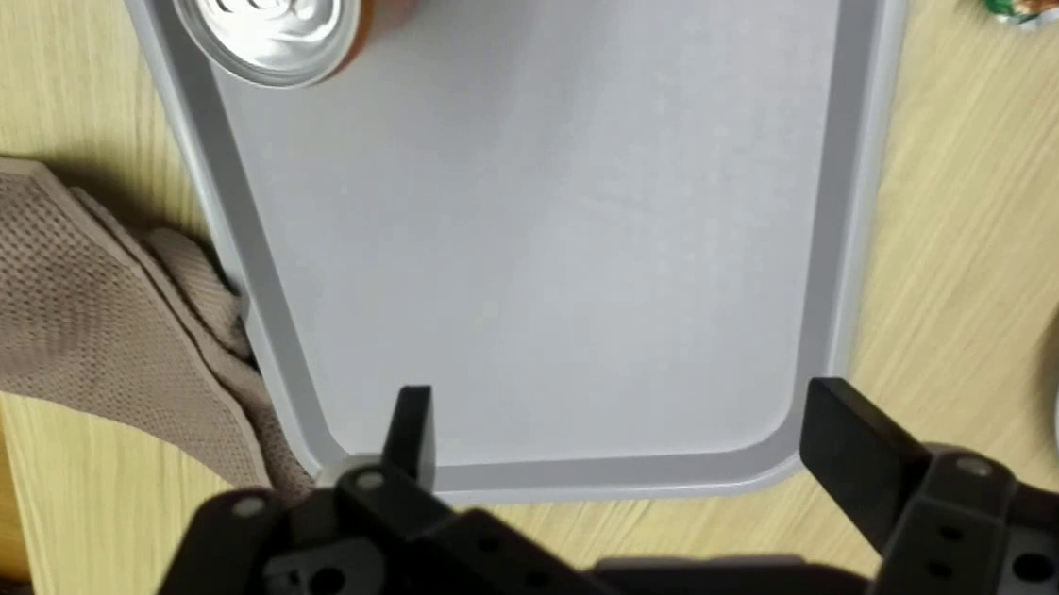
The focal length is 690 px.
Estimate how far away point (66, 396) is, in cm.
39.7
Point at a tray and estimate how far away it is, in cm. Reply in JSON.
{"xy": [540, 220], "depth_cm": 33.3}
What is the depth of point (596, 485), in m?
0.404
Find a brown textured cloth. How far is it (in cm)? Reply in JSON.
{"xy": [74, 312], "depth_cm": 34.1}
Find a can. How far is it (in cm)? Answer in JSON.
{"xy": [283, 43], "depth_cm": 19.9}
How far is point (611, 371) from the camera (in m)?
0.376
